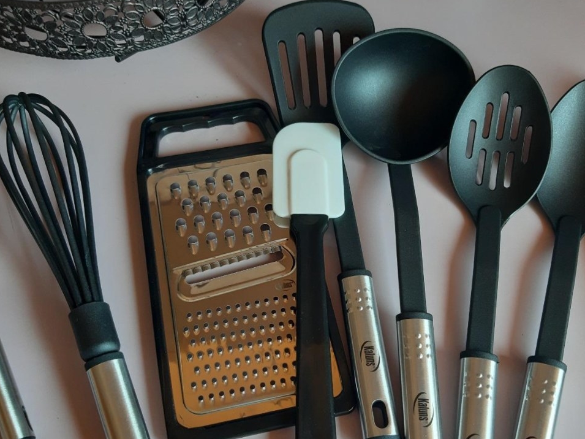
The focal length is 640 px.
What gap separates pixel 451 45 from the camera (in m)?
0.53

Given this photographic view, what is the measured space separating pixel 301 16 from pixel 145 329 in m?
0.29

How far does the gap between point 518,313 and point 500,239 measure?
60 mm

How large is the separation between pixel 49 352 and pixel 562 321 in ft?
1.23

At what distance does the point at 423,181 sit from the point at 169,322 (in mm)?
236

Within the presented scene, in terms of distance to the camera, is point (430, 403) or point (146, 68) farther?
point (146, 68)

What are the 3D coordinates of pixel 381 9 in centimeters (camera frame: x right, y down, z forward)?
(8, -20, 62)

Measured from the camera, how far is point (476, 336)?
0.45 metres

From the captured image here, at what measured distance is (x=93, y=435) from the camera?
0.45 meters

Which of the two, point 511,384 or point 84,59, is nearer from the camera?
point 511,384

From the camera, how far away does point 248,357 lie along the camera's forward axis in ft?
1.51

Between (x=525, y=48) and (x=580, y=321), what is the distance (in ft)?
0.85

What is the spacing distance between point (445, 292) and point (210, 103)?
259 mm

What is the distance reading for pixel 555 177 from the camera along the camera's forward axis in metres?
0.52

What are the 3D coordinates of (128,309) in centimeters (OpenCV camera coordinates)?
(-13, 7, 49)

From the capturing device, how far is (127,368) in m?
0.45

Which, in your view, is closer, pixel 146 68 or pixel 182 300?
pixel 182 300

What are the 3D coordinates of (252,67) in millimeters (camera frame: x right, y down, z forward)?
(-37, -138, 589)

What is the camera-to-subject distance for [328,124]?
54 cm

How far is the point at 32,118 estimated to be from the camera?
0.49 m

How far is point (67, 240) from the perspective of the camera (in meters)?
0.49
